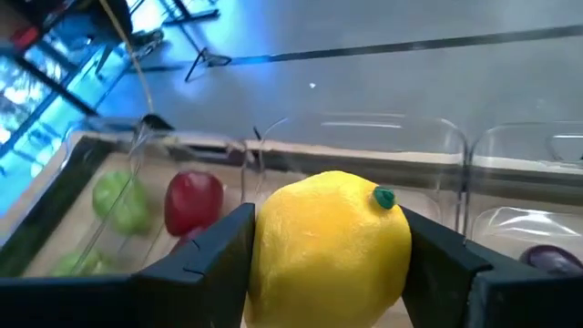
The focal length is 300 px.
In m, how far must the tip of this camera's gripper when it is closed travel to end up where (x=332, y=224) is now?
0.03

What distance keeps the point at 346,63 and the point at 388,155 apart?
5.275ft

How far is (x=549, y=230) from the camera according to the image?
0.809ft

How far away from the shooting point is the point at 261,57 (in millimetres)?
2166

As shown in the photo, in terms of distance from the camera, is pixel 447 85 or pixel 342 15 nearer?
pixel 447 85

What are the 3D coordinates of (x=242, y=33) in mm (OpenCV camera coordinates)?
(-461, -1101, 2470)

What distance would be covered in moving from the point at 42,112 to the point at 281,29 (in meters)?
2.19

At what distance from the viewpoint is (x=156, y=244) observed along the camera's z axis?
394 millimetres

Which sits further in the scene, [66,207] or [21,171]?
[21,171]

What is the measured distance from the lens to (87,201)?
0.50 metres

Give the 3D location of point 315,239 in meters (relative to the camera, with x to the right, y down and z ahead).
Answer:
(0.005, 0.020, 0.079)

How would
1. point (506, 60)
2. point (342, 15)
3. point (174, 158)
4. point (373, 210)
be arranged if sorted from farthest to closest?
point (342, 15), point (506, 60), point (174, 158), point (373, 210)

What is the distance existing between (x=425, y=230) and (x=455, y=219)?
0.751 ft

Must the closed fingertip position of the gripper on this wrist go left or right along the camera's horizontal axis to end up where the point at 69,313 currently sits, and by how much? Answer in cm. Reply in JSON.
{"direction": "left", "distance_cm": 3.9}

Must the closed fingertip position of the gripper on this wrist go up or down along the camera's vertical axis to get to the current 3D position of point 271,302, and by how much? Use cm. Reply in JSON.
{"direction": "down", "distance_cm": 1.9}

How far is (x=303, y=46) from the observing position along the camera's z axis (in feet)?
6.73

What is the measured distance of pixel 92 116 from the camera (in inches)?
90.79

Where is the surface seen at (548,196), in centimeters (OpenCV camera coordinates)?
(21.8, 2.7, 25.6)

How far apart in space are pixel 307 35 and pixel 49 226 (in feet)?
6.50

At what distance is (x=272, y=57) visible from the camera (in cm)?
210.9

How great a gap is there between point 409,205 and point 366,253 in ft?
0.80

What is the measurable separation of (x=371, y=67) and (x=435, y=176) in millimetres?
1545

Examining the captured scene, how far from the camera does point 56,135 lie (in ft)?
7.97

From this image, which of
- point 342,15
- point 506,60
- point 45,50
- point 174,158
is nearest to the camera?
point 174,158

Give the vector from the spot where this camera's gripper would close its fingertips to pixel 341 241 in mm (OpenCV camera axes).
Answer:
(1, 2, -31)

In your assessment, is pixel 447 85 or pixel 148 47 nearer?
pixel 447 85

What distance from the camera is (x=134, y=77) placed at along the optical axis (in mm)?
2764
